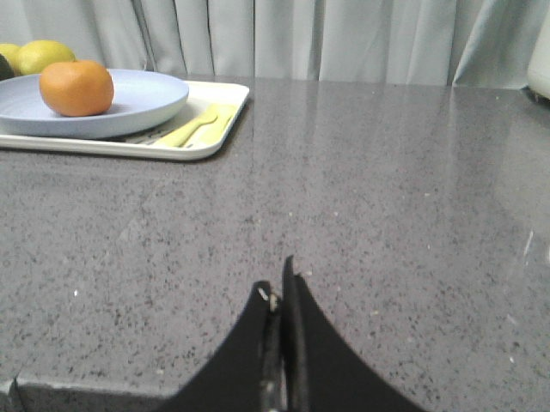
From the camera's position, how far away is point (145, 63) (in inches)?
29.10

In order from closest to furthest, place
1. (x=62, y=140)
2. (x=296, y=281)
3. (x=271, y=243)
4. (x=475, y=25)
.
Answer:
(x=296, y=281) < (x=271, y=243) < (x=62, y=140) < (x=475, y=25)

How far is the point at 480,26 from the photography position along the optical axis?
639 mm

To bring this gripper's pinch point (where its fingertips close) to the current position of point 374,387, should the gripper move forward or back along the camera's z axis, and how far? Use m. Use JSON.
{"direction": "back", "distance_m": 0.050}

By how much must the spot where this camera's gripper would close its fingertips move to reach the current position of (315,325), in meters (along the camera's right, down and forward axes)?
(0.006, -0.005, -0.029)

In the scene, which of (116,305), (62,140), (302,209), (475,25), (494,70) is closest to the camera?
(116,305)

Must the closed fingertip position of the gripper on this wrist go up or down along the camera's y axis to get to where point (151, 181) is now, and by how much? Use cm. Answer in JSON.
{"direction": "up", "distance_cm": 4.4}

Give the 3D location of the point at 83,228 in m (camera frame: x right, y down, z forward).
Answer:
(-0.128, 0.022, 0.290)

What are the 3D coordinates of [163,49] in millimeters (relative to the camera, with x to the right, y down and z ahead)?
(-186, -252, 730)

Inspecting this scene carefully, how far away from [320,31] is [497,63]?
0.29 m

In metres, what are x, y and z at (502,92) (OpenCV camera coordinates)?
(0.370, -0.167, 0.687)

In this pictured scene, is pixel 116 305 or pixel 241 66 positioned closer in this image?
pixel 116 305

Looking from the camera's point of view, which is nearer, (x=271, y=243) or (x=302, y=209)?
(x=271, y=243)

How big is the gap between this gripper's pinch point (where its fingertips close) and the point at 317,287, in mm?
134

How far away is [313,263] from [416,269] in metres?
0.06

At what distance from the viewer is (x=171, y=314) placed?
223mm

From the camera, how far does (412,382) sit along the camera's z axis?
0.626 ft

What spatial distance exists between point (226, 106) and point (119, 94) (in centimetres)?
15.9

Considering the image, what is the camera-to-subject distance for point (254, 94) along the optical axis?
0.63m

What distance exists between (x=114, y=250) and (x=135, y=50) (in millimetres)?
557

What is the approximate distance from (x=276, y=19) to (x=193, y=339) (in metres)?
0.61

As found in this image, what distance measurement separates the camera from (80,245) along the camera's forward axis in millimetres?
273

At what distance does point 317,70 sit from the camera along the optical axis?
0.73m

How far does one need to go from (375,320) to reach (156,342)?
0.11 meters

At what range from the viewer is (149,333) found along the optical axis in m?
0.21

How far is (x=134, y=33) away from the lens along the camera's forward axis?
708mm

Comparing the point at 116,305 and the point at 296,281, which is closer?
the point at 296,281
